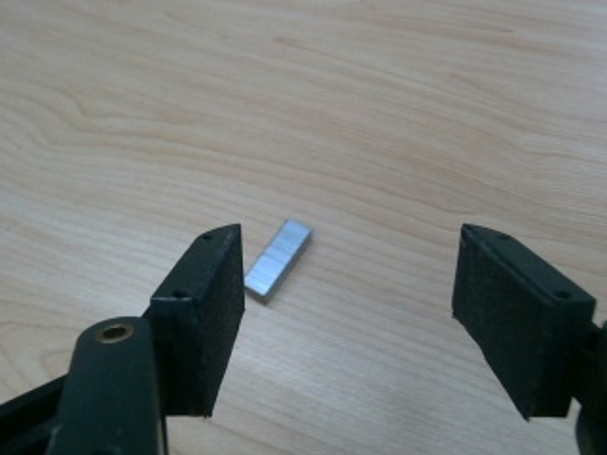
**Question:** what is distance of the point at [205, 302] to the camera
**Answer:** 7.2 cm.

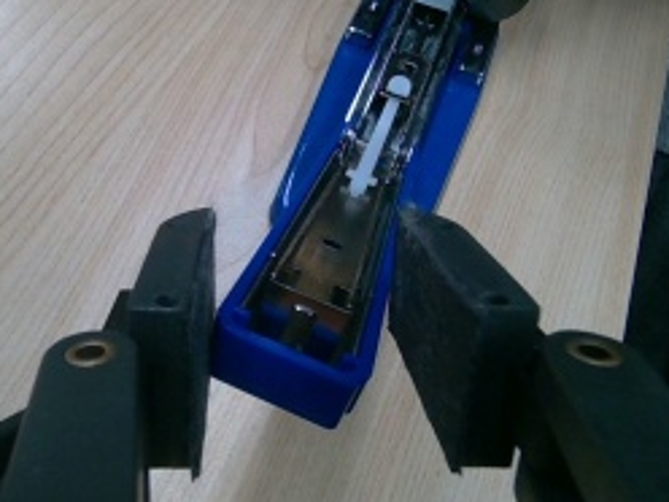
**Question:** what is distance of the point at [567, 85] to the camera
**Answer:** 25.0 cm.

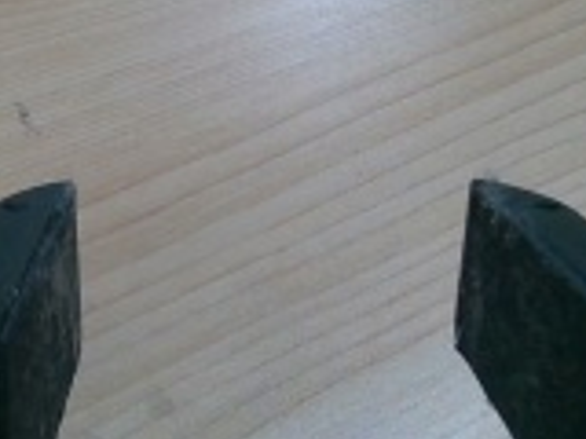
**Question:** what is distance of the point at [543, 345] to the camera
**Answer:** 8.8 cm.

